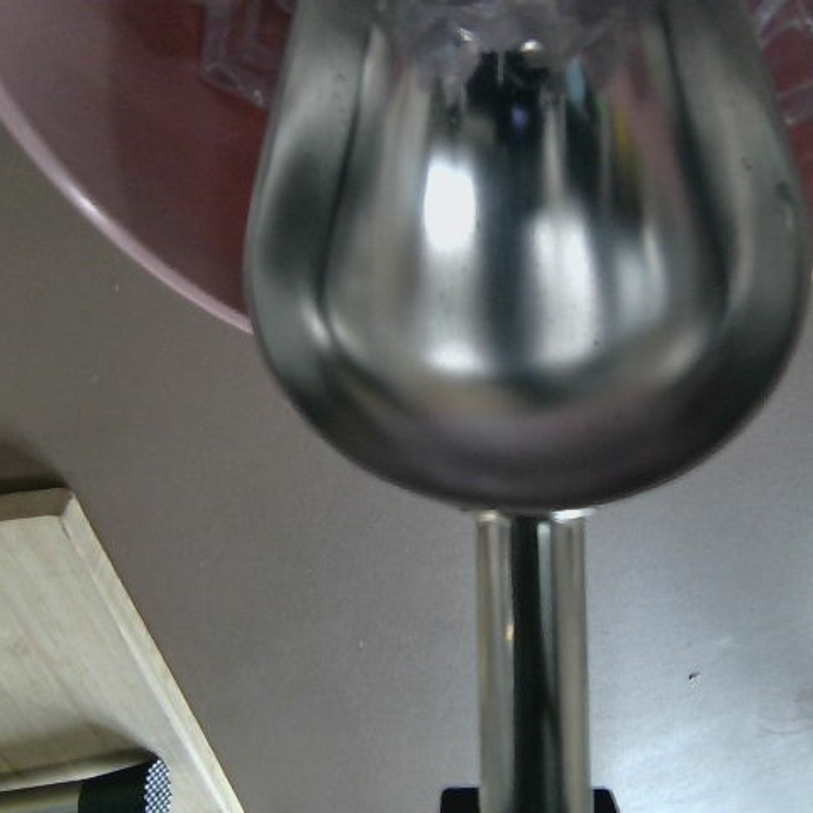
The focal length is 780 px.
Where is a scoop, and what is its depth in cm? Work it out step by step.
Position in the image: (530, 266)
Endpoints: (298, 406), (754, 406)
Span in pixels = 754 − 298 = 456 px
Actual span ≈ 7.7 cm
Distance from the camera = focal length × actual span ÷ span in pixels = 780 × 7.7 ÷ 456 = 13.2 cm
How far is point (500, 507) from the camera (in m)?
0.115
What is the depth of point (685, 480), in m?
0.345
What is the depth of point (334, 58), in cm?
13.2
